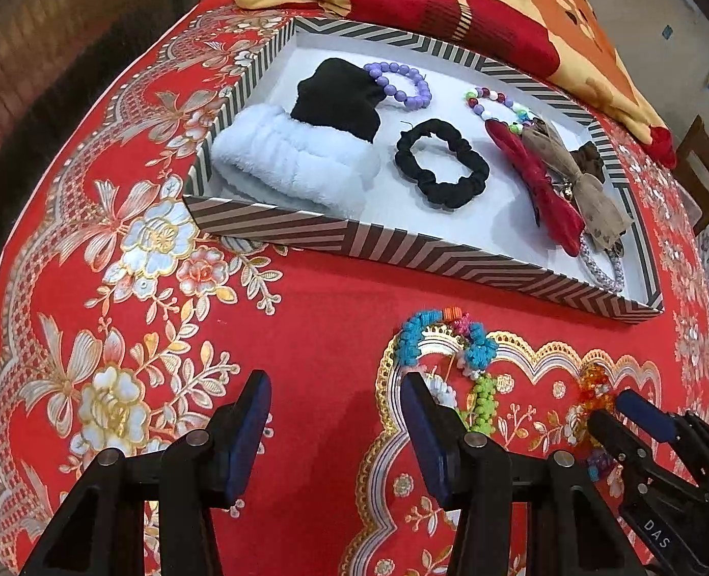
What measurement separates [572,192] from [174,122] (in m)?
0.311

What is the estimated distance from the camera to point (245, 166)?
135 millimetres

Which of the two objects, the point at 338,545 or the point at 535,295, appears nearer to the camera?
the point at 338,545

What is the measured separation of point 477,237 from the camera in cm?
18.0

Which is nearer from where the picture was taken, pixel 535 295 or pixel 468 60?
pixel 535 295

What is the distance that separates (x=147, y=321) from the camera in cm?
13.7

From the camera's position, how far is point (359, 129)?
15.3 centimetres

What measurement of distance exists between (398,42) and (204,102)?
0.178 m

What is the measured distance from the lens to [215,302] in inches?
5.74

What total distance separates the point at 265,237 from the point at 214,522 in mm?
146

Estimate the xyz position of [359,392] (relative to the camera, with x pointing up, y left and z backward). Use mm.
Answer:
(-49, -3, -142)

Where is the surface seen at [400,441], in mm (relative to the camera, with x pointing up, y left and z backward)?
(-73, -23, -136)

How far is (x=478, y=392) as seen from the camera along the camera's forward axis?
148 millimetres

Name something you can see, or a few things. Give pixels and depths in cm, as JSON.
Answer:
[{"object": "pom-pom garland", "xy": [451, 359], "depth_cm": 15.3}]

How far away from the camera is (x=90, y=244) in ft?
0.475

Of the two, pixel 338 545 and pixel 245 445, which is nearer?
pixel 245 445

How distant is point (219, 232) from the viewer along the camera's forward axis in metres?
0.151

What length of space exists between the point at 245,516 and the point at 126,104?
0.326 meters
